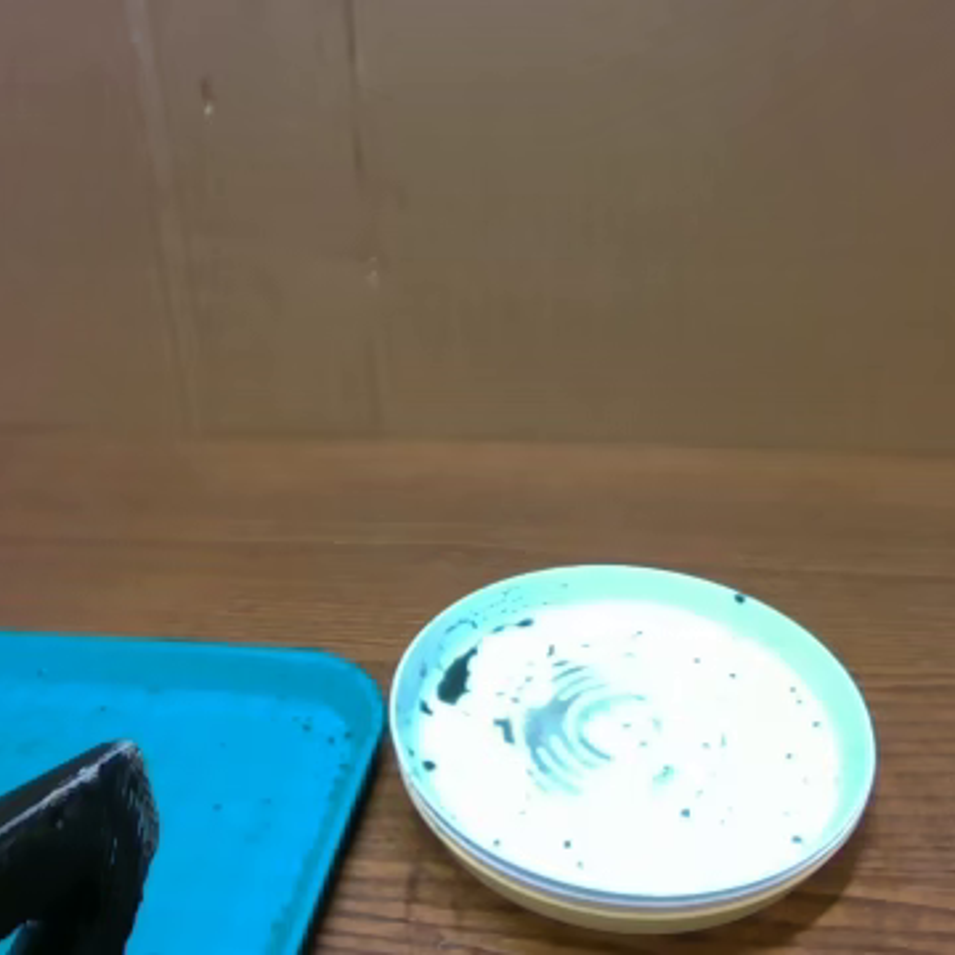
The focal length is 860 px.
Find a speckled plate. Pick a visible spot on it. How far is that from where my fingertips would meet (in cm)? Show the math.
Where the fingertips would meet: at (558, 790), depth ~ 9.5 cm
Speckled plate: at (635, 730), depth ~ 34.4 cm
Ahead = object depth - fingertip depth = 34.4 - 9.5 = 24.9 cm
Right of the fingertips ~ 3.0 cm
Down from the fingertips ~ 6.8 cm
Straight-line distance = sqrt(ahead**2 + right**2 + down**2) = sqrt(24.9**2 + 3.0**2 + 6.8**2) = 26.0 cm
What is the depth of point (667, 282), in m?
0.58
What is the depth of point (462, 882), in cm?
29.5
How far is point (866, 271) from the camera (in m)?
0.57
